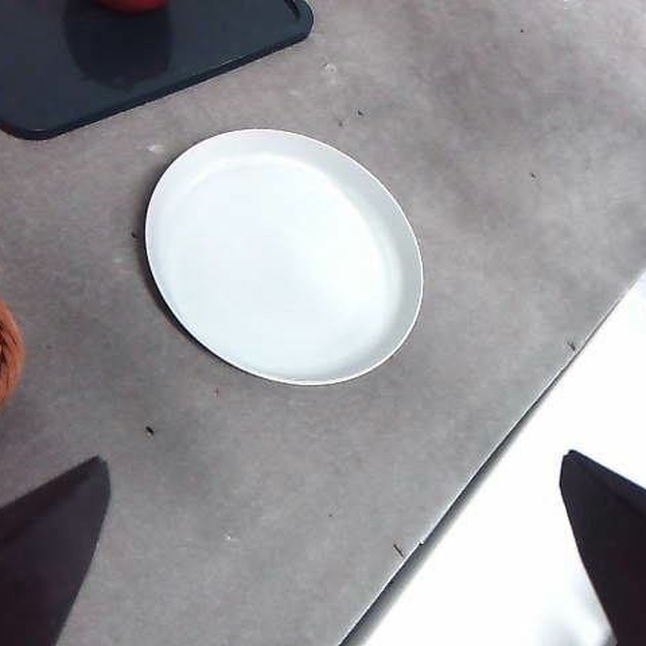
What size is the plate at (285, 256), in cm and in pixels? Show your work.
Actual size ≈ 18.8 cm
Edge pixels: (167, 170), (401, 345)
Apparent size = sqrt((401 - 167)^2 + (345 - 170)^2) = 292 px
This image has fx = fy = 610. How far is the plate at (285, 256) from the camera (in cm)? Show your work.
Depth = focal length * actual size / apparent size = 610 * 18.8 / 292 = 39.3 cm
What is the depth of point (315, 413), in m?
0.38
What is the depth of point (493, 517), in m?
0.39
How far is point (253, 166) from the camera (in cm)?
42.7
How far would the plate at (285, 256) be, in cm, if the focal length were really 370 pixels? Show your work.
Depth = focal length * actual size / apparent size = 370 * 18.8 / 292 = 23.8 cm
